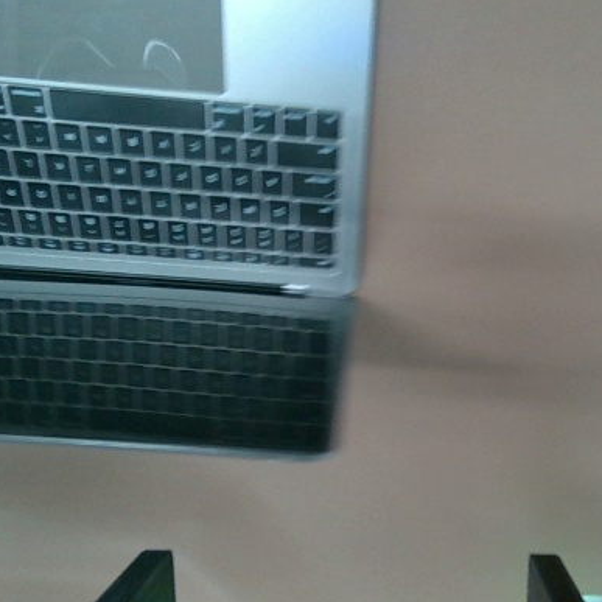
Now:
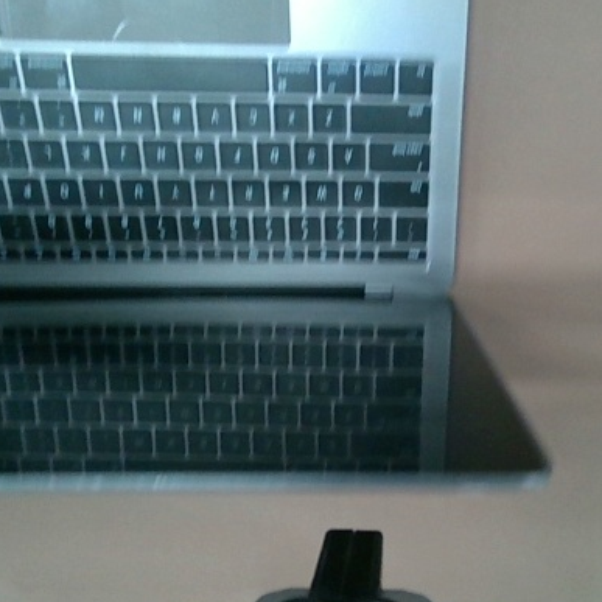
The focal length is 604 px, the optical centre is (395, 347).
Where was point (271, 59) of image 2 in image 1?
[210, 103]
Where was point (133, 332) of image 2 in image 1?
[96, 309]
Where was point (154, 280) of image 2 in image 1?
[114, 268]
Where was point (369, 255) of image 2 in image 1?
[286, 260]
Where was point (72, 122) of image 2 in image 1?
[47, 141]
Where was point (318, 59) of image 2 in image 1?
[249, 105]
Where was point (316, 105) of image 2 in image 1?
[246, 139]
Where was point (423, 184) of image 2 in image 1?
[332, 208]
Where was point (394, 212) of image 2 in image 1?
[308, 228]
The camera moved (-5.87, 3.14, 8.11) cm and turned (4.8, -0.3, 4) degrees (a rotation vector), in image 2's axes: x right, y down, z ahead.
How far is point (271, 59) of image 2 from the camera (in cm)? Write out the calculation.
Match in image 1: (210, 103)
Lens distortion: small
With the camera's turn undone = (210, 103) rotated by (-4.8, 0.3, -4) degrees = (204, 173)
Parallax in y = 173 - 59 = 114 px
Pixels from centre = 173 - 347 = -174 px
Depth = (focal length * move down - pixels from centre * move ahead) / parallax = (604 * 3.14 - (-174) * 8.11) / 114 = (1896.56 - (-1411.14)) / 114 = 3307.7 / 114 = 29.0 cm
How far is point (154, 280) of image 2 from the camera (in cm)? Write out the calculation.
Match in image 1: (114, 268)
Lens distortion: small
With the camera's turn undone = (114, 268) rotated by (-4.8, 0.3, -4) degrees = (116, 339)
Parallax in y = 339 - 280 = 59 px
Pixels from centre = 339 - 347 = -8 px
Depth = (focal length * move down - pixels from centre * move ahead) / parallax = (604 * 3.14 - (-8) * 8.11) / 59 = (1896.56 - (-64.88)) / 59 = 1961.44 / 59 = 33.2 cm
